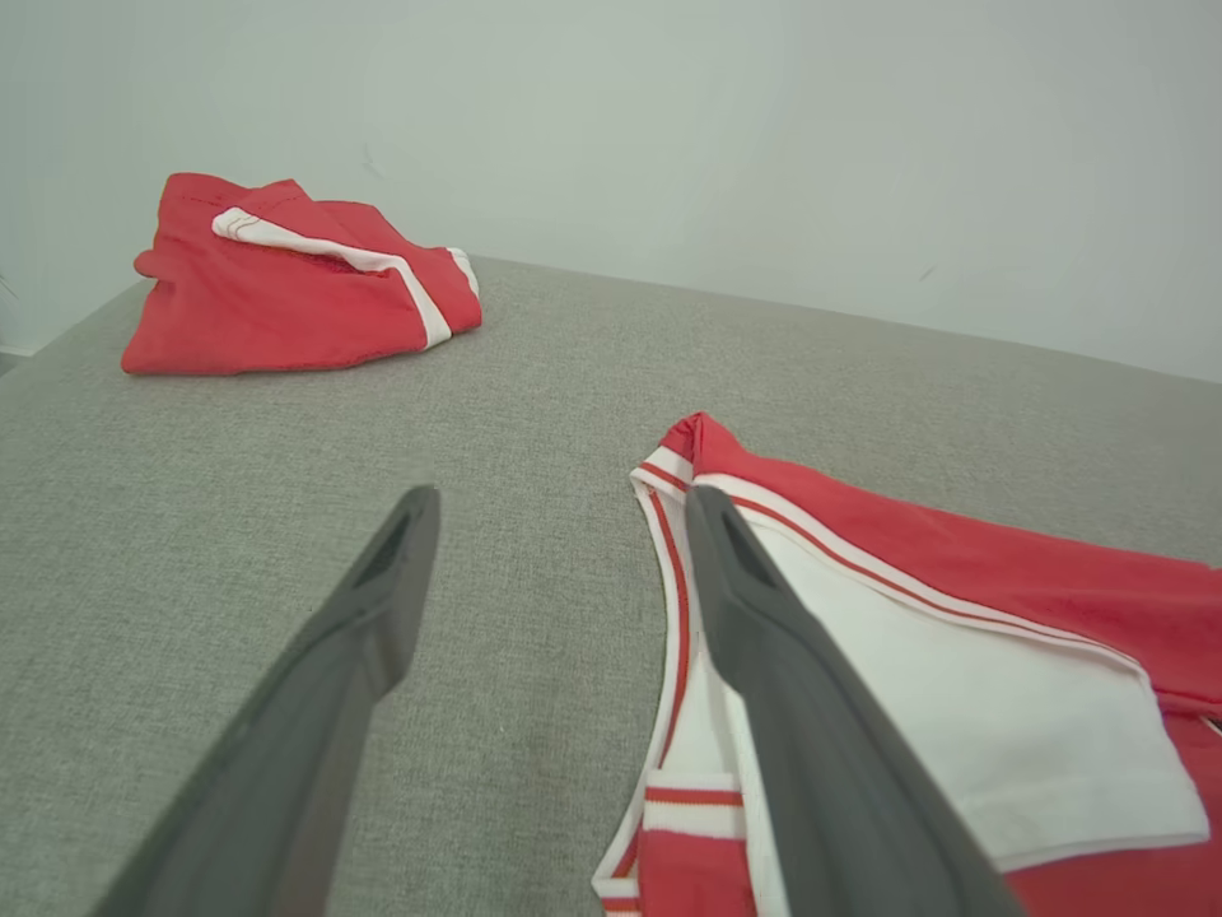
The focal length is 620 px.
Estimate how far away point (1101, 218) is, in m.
0.578
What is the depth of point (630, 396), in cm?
30.7
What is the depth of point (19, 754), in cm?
16.6
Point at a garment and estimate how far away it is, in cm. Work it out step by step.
Location: (298, 288)
Opposite edges: (140, 272), (476, 280)
Apparent span = √((476 − 140)² + (280 − 272)²) = 336 px
Real span ≈ 17.5 cm
Depth = focal length × real span ÷ apparent span = 620 × 17.5 ÷ 336 = 32.3 cm
